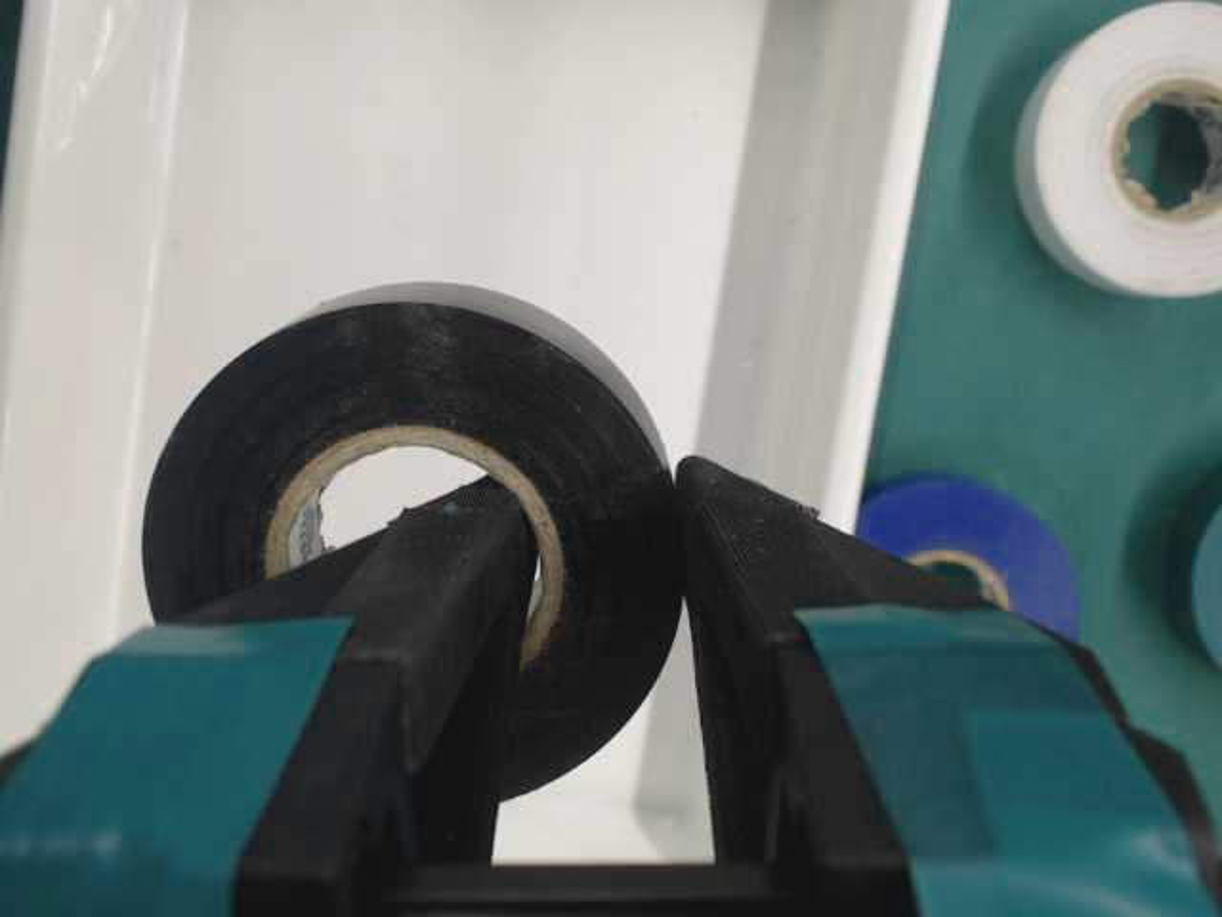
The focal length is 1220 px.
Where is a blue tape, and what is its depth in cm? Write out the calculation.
Pixel: (913, 516)
Edge pixels: (876, 489), (1077, 586)
Span in the image = √((1077 − 876)² + (586 − 489)²) = 223 px
Physical span ≈ 6.1 cm
Distance from the camera = focal length × physical span / span in the image = 1220 × 6.1 / 223 = 33.4 cm
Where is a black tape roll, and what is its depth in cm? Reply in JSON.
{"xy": [464, 371], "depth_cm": 13.6}
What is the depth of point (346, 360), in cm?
13.6
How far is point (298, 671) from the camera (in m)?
0.091
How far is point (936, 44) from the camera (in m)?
0.294
